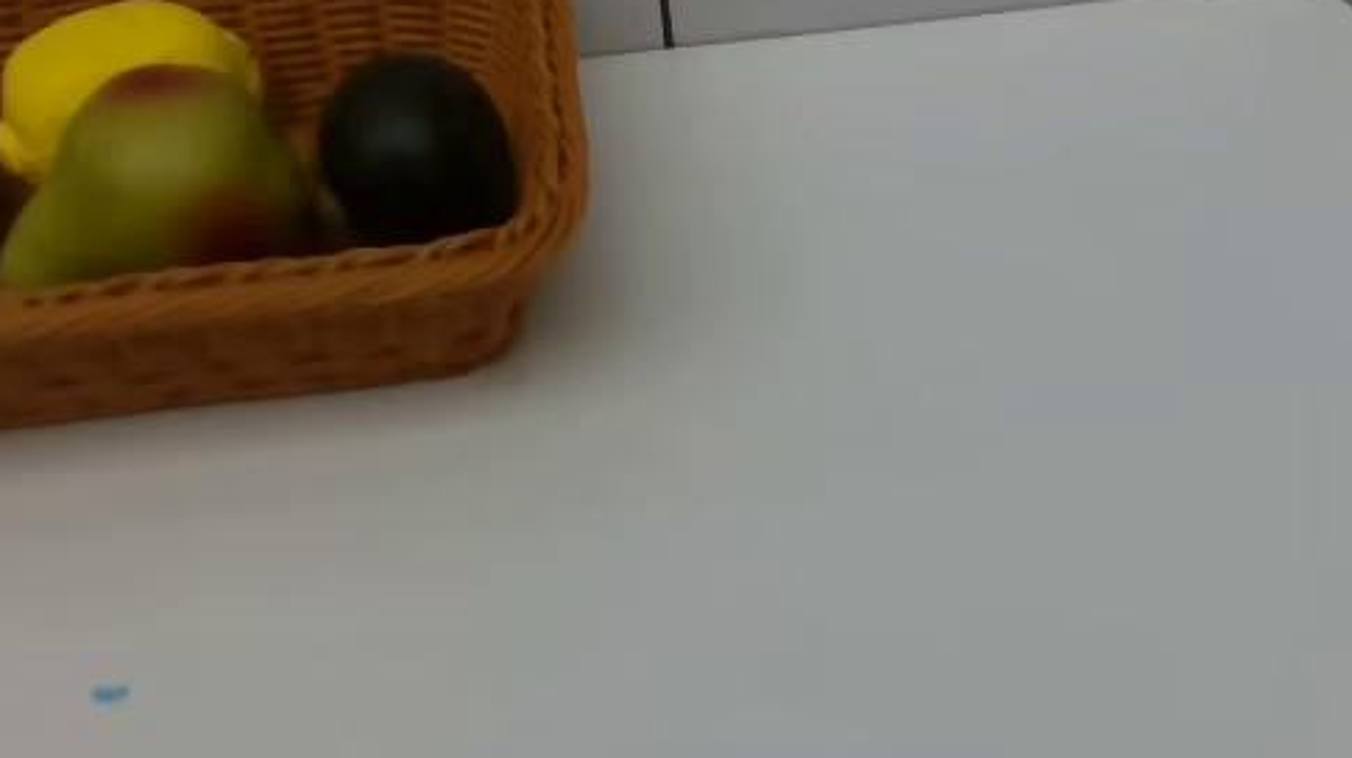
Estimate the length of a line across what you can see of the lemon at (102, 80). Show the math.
Actual size ≈ 7.9 cm
Opposite edges: (1, 118), (231, 33)
Apparent size = √((231 − 1)² + (118 − 33)²) = 245 px
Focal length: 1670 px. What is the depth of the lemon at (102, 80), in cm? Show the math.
Depth = focal length × actual size ÷ apparent size = 1670 × 7.9 ÷ 245 = 53.8 cm
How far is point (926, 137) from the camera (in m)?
0.650
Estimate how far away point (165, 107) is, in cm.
51.0
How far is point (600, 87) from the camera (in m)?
0.680
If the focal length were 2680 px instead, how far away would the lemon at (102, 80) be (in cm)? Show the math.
Depth = focal length × actual size ÷ apparent size = 2680 × 7.9 ÷ 245 = 86.4 cm
